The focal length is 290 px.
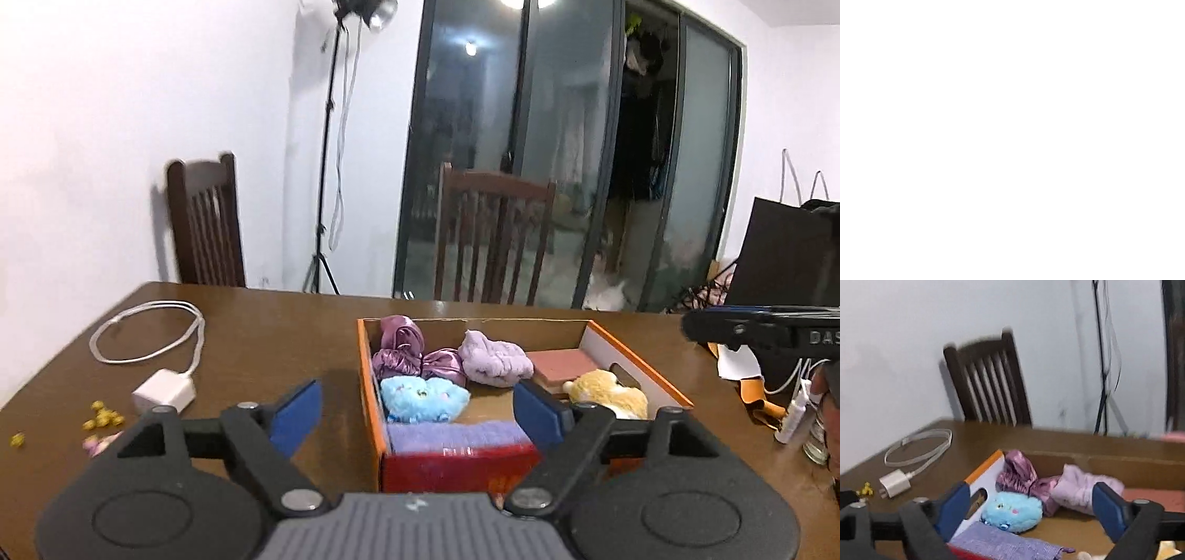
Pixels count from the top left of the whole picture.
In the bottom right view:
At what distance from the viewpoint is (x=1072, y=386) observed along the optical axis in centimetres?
186.8

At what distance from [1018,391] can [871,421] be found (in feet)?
2.164

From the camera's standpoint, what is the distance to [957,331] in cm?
100.3

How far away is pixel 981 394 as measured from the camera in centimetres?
104.3

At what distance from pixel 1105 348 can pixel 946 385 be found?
3.993ft

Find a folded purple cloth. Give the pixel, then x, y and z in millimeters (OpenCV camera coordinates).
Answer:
(1008, 545), at (-6, 154, 331)

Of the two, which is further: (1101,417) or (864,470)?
(1101,417)

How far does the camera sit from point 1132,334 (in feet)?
5.512

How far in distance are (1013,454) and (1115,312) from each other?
5.209 feet

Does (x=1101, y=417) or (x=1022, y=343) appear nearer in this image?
(x=1022, y=343)

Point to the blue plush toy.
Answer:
(1011, 511)

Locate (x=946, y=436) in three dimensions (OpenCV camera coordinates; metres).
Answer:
(-0.184, 0.047, 0.790)

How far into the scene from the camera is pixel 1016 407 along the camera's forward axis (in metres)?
1.250

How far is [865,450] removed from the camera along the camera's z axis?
739mm

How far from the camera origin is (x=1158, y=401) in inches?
69.53

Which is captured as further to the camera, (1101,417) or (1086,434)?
(1101,417)

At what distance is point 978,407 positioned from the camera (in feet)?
3.359

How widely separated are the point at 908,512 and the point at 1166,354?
6.377 feet

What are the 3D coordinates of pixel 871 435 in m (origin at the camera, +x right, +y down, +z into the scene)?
(-0.406, 0.044, 0.755)
